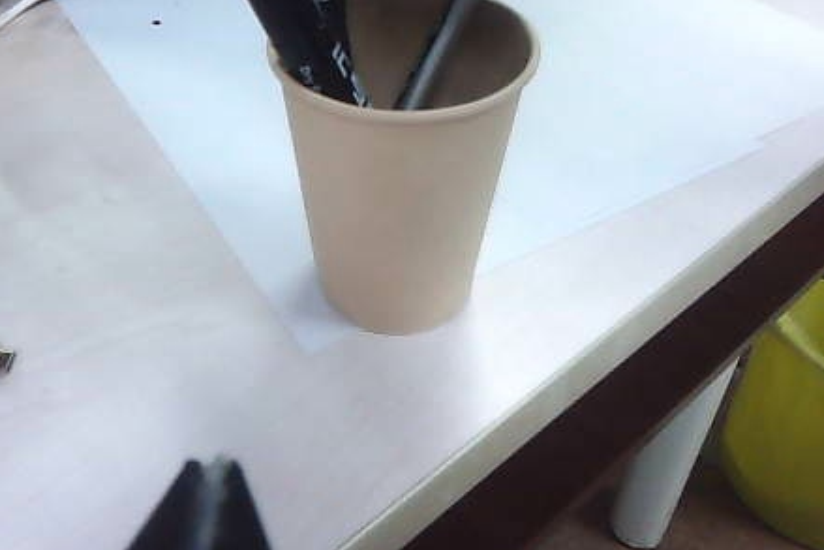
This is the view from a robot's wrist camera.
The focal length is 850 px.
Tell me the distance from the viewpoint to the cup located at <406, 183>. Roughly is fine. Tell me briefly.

Around 9 inches.

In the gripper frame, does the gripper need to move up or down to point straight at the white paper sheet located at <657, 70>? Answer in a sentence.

It's down in the gripper's frame.

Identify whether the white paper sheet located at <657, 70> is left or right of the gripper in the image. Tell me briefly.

right

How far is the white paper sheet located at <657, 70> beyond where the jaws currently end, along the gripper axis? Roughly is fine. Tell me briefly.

Around 12 inches to go.

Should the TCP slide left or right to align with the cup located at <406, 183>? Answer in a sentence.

Pretty sure it's right.

